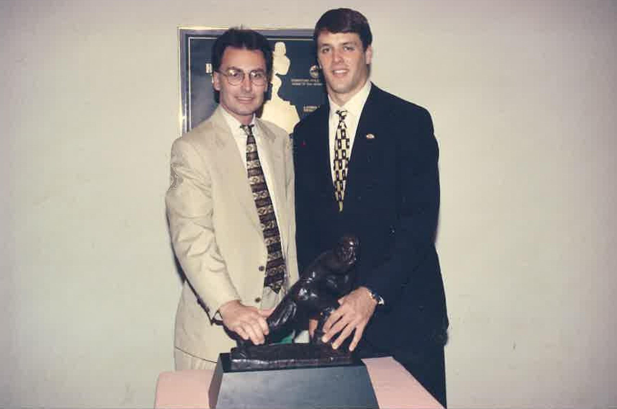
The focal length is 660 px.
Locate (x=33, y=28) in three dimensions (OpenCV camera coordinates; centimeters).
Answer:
(-145, -93, 350)

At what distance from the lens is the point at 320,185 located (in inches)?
106

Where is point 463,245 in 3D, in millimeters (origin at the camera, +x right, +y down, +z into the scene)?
(897, 238, 3830)

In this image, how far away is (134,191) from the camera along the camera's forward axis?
3.61m

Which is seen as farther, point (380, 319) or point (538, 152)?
point (538, 152)

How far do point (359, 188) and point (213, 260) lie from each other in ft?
2.06

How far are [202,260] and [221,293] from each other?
160 mm

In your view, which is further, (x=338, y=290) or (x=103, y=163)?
(x=103, y=163)

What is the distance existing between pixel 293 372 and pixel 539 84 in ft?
8.43

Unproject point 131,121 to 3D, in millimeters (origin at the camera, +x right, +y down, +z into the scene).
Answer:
(-954, -446, 3576)

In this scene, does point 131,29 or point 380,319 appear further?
point 131,29

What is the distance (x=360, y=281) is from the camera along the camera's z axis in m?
2.55

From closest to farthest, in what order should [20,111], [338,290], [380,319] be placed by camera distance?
[338,290]
[380,319]
[20,111]

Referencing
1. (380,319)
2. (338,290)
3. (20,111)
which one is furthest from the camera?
(20,111)

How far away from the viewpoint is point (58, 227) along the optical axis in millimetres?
3570

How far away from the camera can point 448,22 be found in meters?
3.74

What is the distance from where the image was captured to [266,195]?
268 centimetres

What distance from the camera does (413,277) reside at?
262cm

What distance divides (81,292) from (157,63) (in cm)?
131

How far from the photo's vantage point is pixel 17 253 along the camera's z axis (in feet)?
11.6

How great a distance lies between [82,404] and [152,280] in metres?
0.78

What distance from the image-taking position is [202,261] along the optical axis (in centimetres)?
243

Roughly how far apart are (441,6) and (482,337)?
1.91m
